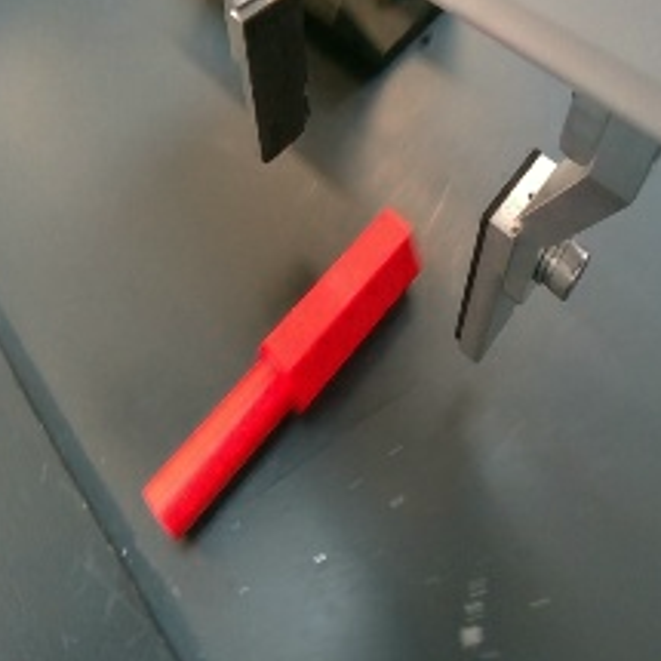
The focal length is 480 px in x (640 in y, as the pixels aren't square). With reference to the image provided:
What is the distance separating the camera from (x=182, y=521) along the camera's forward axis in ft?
0.44

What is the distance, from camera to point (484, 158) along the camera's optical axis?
194mm

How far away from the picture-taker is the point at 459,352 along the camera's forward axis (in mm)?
160

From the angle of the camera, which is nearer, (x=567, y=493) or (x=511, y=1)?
(x=511, y=1)

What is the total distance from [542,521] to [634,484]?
3.0cm

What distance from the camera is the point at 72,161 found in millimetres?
211

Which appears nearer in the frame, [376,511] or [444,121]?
[376,511]

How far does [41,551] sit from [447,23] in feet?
0.76

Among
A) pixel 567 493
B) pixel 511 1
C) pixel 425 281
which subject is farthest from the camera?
pixel 425 281

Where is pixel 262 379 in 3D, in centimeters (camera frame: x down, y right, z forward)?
(1.1, -2.0, 14.3)

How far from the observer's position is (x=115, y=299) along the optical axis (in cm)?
18.0

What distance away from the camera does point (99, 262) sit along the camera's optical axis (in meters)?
0.19

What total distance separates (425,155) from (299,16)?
69 millimetres

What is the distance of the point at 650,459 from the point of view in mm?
141

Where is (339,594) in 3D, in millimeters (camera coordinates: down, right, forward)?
(55, 3, 134)

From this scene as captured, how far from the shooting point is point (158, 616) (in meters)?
0.14

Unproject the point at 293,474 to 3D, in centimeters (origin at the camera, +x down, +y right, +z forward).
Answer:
(3.3, -1.1, 14.9)

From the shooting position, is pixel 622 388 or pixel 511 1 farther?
pixel 622 388

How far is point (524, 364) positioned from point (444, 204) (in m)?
0.06

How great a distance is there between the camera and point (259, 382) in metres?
0.14

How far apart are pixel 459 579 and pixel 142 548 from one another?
92 millimetres

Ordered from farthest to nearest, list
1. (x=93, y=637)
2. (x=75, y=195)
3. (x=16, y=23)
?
(x=16, y=23) → (x=75, y=195) → (x=93, y=637)

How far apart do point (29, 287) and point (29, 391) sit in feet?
0.12
